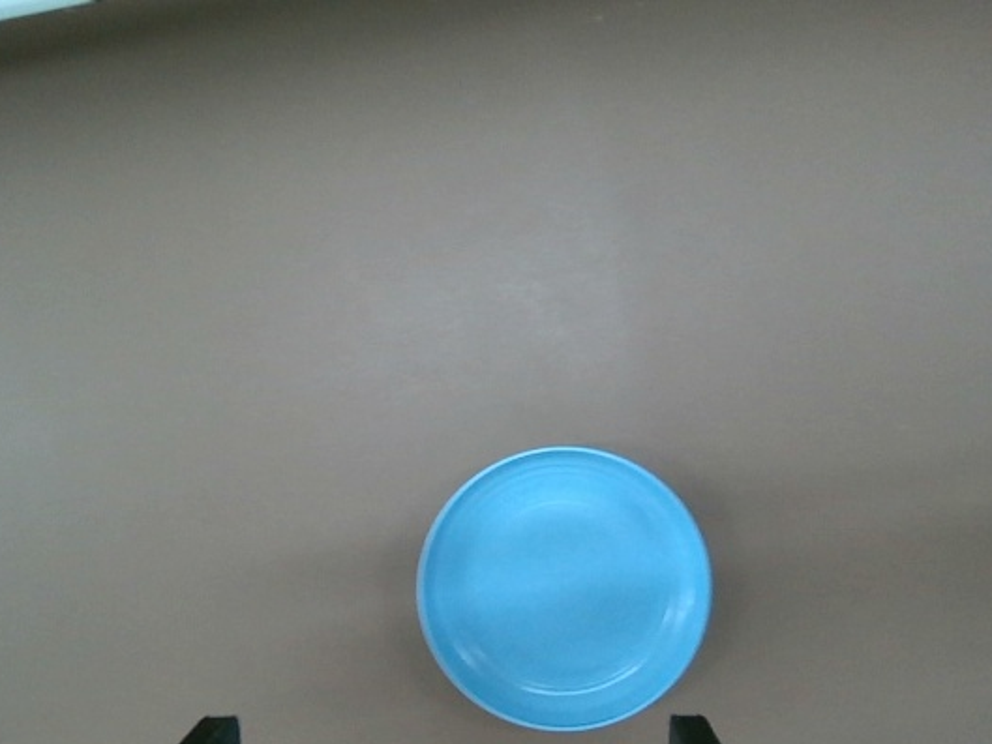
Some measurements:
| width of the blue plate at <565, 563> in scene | 0.198 m |
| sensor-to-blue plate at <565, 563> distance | 0.510 m |
